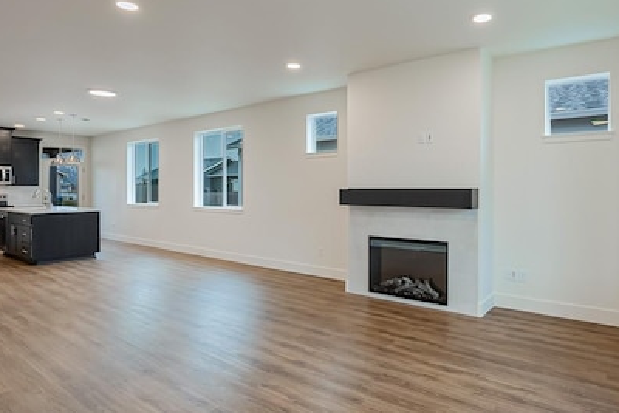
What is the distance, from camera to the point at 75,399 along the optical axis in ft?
8.85

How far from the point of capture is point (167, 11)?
11.1 ft

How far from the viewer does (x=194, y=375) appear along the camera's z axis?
295cm

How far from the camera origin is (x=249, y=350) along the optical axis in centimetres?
335

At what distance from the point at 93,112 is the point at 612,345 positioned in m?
8.60

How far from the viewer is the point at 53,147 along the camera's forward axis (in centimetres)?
1113

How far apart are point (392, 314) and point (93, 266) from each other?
534 cm

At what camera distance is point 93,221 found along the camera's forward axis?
26.8 ft

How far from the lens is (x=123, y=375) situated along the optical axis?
3009 mm

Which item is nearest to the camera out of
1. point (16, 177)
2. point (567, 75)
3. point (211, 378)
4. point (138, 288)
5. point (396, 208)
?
point (211, 378)

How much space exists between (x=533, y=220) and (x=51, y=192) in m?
11.5

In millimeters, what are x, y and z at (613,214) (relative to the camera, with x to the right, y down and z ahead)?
(2868, 73, 3452)

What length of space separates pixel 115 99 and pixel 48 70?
1549mm

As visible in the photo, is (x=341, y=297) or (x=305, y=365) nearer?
(x=305, y=365)

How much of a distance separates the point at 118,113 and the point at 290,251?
14.4 ft

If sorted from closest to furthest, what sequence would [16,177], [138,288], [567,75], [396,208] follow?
[567,75] < [396,208] < [138,288] < [16,177]

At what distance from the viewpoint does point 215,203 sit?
319 inches

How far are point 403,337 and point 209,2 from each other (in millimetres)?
3151

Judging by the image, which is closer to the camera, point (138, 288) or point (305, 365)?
point (305, 365)

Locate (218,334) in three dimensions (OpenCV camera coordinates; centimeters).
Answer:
(-76, 113, 374)

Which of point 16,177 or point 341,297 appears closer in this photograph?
point 341,297

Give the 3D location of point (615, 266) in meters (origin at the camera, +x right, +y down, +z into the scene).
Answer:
(2.88, 0.57, 3.46)

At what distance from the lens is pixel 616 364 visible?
2.73 metres
